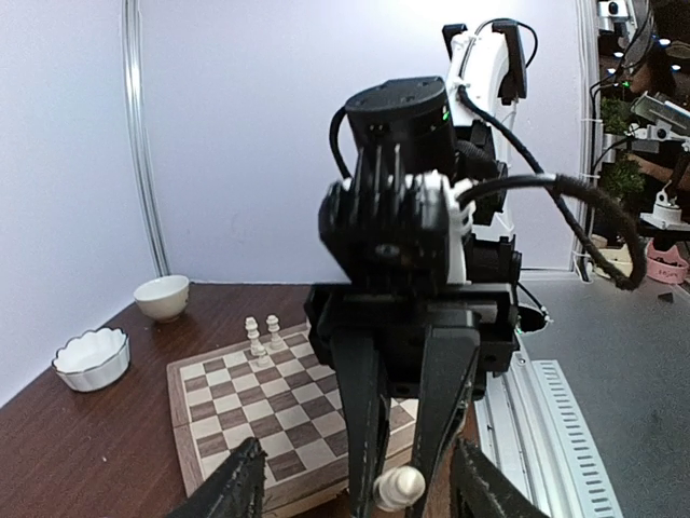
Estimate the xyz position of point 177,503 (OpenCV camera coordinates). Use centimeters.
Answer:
(-17.4, 22.7, 27.5)

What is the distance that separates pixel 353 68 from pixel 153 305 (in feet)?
1.953

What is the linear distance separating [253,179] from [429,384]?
2.387ft

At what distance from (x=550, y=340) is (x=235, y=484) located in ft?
1.746

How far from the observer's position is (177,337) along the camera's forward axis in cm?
58.3

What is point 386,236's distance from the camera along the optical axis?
3.87 inches

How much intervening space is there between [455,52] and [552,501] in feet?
1.519

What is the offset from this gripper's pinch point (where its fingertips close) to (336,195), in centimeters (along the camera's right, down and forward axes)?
(-0.6, -7.3, 0.2)

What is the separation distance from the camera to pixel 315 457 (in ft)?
1.020

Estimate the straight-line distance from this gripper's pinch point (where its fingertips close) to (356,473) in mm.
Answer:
40

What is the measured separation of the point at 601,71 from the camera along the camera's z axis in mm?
541

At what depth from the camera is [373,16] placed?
60.2 centimetres

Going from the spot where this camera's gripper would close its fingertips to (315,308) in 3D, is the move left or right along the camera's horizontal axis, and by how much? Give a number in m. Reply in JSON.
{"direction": "left", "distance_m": 0.020}

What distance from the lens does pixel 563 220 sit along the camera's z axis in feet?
2.252

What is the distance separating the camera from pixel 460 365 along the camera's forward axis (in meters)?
0.135

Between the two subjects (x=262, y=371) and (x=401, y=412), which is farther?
(x=262, y=371)

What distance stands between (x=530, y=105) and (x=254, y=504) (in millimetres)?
754

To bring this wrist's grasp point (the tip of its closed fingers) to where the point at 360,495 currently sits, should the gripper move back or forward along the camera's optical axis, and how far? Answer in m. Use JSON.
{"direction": "forward", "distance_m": 0.027}

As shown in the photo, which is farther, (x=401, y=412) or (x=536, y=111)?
(x=536, y=111)

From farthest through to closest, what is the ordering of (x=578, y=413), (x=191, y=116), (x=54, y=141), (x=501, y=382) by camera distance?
(x=191, y=116) → (x=54, y=141) → (x=501, y=382) → (x=578, y=413)

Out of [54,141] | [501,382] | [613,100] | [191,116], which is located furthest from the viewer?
[191,116]

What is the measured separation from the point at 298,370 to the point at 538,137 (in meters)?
0.617

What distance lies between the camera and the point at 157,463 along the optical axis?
321mm

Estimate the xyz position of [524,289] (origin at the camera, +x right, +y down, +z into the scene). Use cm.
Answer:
(31.9, 3.6, 63.4)

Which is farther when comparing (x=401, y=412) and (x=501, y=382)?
(x=501, y=382)

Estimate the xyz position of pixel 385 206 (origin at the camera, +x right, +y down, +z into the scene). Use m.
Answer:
(0.008, -0.016, 0.092)

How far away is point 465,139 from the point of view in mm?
277
